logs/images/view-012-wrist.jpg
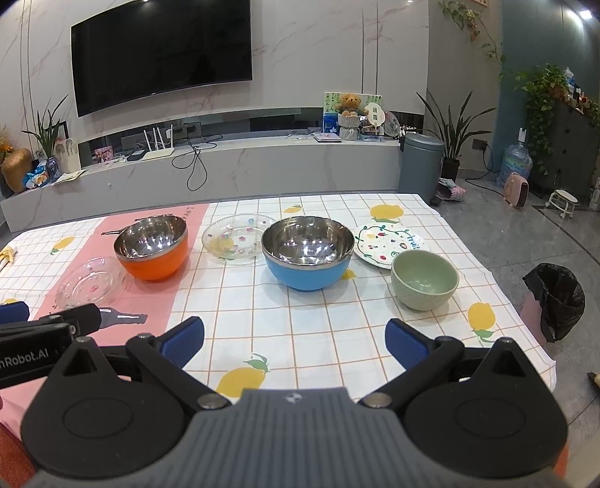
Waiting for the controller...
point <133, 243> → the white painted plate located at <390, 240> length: 44.3cm.
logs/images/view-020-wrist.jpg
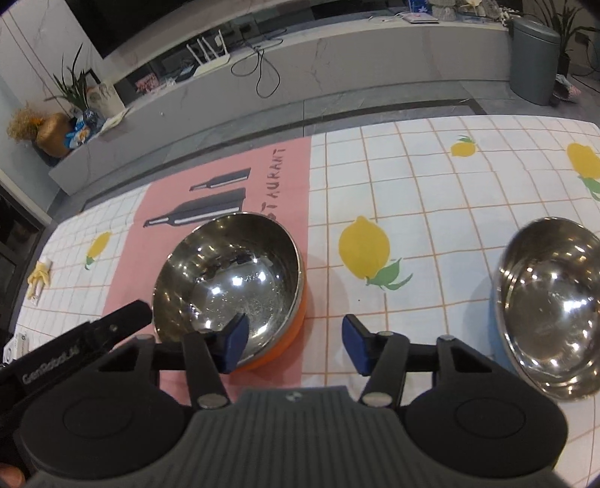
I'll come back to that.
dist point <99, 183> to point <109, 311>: 173.6cm.
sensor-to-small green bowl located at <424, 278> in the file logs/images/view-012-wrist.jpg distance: 37.2cm.
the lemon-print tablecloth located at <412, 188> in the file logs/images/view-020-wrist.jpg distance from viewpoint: 26.3cm.
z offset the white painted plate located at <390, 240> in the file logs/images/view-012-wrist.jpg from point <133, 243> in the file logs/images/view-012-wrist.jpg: 7.9cm.
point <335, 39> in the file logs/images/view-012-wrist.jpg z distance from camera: 131.7cm.
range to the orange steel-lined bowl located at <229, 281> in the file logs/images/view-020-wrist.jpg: 21.6cm.
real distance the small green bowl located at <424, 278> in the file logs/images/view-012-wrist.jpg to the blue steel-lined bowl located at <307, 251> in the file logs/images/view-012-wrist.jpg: 17.4cm.
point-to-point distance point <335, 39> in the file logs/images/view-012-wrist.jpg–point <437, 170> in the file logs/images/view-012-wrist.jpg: 99.7cm.
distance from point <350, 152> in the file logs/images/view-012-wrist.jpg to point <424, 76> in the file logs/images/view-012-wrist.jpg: 81.8cm.
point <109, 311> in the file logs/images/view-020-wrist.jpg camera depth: 30.8cm.
